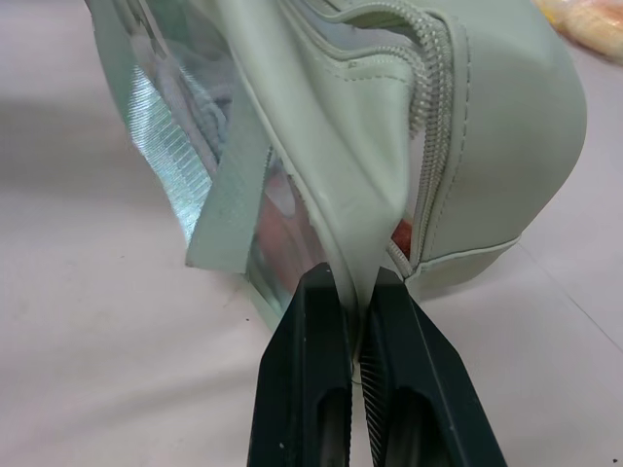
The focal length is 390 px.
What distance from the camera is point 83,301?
0.619 ft

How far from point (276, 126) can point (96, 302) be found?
6.25 inches

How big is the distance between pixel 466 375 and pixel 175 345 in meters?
0.15

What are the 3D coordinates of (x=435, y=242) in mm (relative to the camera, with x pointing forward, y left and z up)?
(115, -39, -3)

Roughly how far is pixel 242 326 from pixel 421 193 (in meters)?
0.13

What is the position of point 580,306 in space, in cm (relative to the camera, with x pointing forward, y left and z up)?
(22.5, -16.3, -4.3)

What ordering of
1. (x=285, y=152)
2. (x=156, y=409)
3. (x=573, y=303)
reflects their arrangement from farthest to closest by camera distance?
1. (x=573, y=303)
2. (x=156, y=409)
3. (x=285, y=152)

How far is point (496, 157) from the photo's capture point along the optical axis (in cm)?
9.5

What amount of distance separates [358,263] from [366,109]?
0.115ft

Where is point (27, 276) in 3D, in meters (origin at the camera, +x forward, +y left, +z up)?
(0.193, 0.142, -0.022)

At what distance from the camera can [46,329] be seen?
0.18 metres

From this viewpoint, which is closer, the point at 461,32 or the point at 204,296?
the point at 461,32

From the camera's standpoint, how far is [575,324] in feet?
0.71

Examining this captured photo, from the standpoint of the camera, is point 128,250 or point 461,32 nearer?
point 461,32

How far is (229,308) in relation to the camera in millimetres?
195

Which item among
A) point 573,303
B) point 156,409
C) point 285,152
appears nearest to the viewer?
point 285,152

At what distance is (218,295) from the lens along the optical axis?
0.652 ft

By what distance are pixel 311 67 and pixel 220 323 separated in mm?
140

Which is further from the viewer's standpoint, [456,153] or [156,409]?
[156,409]

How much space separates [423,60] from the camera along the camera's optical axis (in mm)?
81

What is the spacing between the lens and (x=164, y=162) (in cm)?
17.0

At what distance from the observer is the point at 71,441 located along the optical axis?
15.3 centimetres

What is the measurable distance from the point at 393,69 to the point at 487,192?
0.04m
